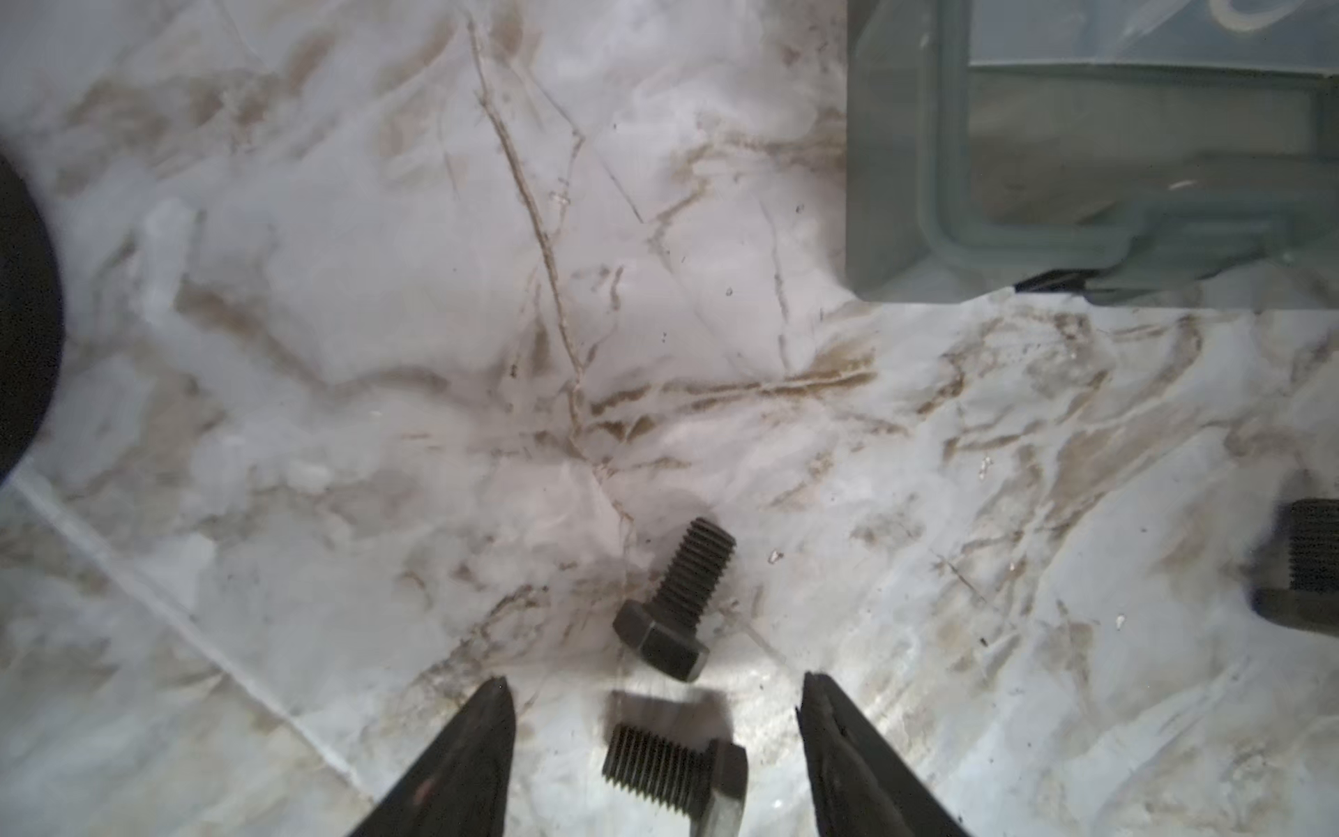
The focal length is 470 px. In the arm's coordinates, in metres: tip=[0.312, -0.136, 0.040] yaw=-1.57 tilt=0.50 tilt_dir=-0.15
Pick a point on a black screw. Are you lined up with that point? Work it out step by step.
Black screw: pixel (657, 626)
Spot straight below the gripper: (657, 673)
Error right in the picture ≈ 0.000 m
Error up in the picture ≈ 0.011 m
Picture right, in the arm's axes = (cos(yaw), sin(yaw)) = (cos(-1.57), sin(-1.57)) = (0.001, -1.000)
Picture up, in the arm's axes = (-sin(yaw), cos(yaw)) = (1.000, 0.001)
Move = error right * picture right + error up * picture up = 0.000 * (0.001, -1.000) + 0.011 * (1.000, 0.001) = (0.011, 0.000) m
Goal = tip + move = (0.312, -0.136) + (0.011, 0.000) = (0.323, -0.136) m
Distance to move = sqrt(0.011^2 + 0.000^2) = 0.011 m
Lined up (within 0.02 m)? 0.011 < 0.02, so yes
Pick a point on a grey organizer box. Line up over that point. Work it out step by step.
Grey organizer box: pixel (1104, 181)
Spot straight below the gripper: (657, 673)
Error right in the picture ≈ 0.128 m
Error up in the picture ≈ 0.118 m
Picture right, in the arm's axes = (cos(yaw), sin(yaw)) = (cos(-1.57), sin(-1.57)) = (0.001, -1.000)
Picture up, in the arm's axes = (-sin(yaw), cos(yaw)) = (1.000, 0.001)
Move = error right * picture right + error up * picture up = 0.128 * (0.001, -1.000) + 0.118 * (1.000, 0.001) = (0.118, -0.128) m
Goal = tip + move = (0.312, -0.136) + (0.118, -0.128) = (0.430, -0.264) m
Distance to move = sqrt(0.118^2 + (-0.128)^2) = 0.174 m
Lined up before the move (within 0.02 m)? 0.174 >= 0.02, so no
